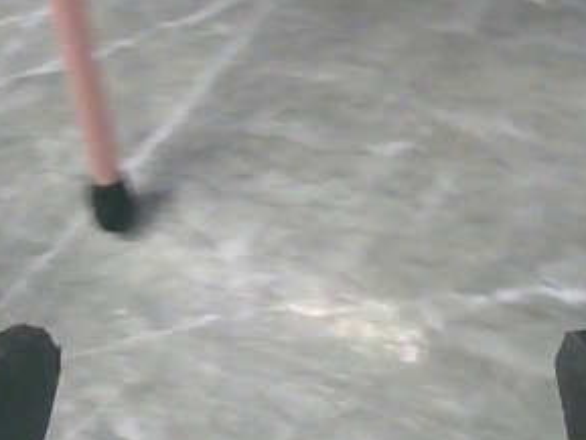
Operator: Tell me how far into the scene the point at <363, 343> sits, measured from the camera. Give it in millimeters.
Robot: I'd say 340 millimeters.
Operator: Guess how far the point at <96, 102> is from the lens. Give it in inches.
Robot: I'd estimate 13.8 inches.
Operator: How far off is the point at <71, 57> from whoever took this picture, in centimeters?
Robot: Estimated at 33.6 centimeters.
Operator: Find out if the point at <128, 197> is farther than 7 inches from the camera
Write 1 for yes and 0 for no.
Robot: 1
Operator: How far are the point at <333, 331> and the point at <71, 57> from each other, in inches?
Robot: Around 5.7 inches, point to point.
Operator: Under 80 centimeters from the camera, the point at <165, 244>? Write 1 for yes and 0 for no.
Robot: 1
